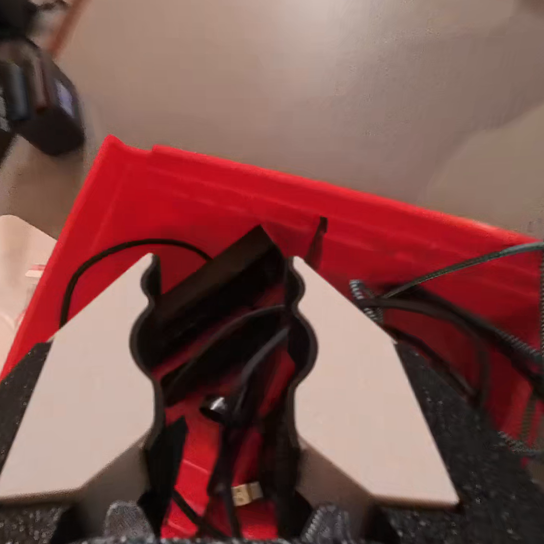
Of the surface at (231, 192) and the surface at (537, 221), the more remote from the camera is the surface at (537, 221).
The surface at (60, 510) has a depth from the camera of 2.1 inches.
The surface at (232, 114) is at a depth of 14.4 inches.
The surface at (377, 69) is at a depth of 14.0 inches.
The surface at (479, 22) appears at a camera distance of 13.9 inches.
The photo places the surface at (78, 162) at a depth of 14.8 inches.
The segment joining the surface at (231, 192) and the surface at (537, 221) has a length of 8.6 inches.
